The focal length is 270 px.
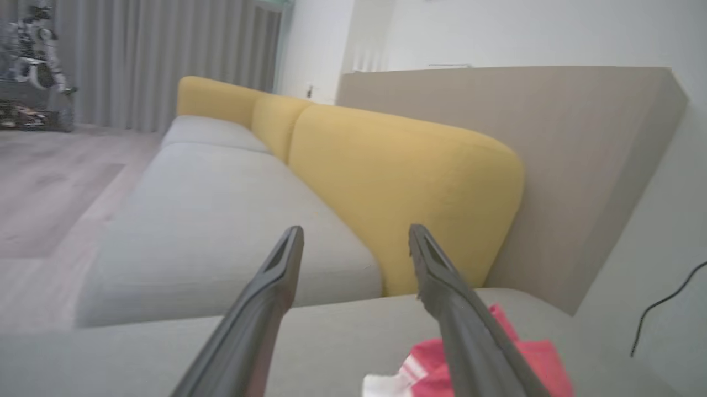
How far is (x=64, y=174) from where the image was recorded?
1.440 metres

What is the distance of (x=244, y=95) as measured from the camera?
2.440m

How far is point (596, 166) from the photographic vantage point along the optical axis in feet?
1.936

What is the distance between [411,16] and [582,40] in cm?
100.9

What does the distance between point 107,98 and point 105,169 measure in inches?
63.95

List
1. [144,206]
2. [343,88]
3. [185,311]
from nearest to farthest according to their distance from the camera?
[185,311] < [144,206] < [343,88]

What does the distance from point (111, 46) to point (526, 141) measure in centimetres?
364.4

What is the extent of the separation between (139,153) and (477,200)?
100.17 inches

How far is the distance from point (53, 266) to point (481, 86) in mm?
1486

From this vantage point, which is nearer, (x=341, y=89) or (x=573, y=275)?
(x=573, y=275)

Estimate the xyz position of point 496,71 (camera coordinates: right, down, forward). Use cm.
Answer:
(43.6, -42.3, 80.7)

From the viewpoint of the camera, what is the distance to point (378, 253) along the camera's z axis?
727 millimetres

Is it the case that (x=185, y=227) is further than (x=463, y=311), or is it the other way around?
(x=185, y=227)

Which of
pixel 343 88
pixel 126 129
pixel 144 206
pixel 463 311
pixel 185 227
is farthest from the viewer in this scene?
pixel 126 129

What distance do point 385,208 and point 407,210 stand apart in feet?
0.268

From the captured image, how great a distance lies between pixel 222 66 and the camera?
300.6 cm

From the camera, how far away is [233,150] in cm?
128.2

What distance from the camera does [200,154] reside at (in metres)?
1.060

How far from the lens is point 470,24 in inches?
47.03

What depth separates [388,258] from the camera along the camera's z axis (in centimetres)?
69.3

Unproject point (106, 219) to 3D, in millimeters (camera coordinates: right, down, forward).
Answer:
(-1079, 38, 1138)

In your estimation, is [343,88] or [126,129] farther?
[126,129]

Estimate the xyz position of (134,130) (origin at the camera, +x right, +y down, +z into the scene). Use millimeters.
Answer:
(-2331, -850, 2791)
